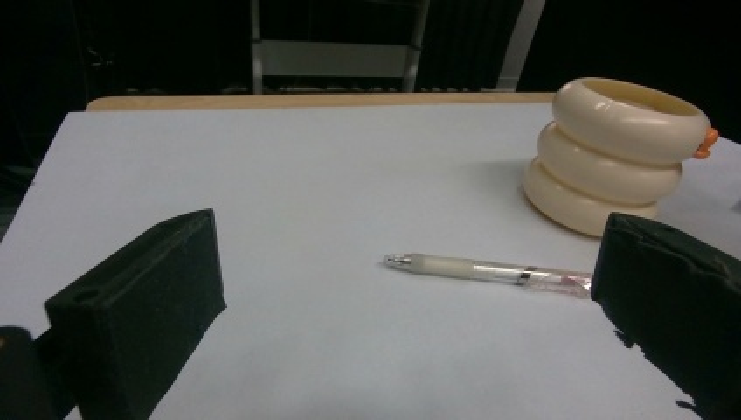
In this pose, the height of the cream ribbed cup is 3.9 inches.
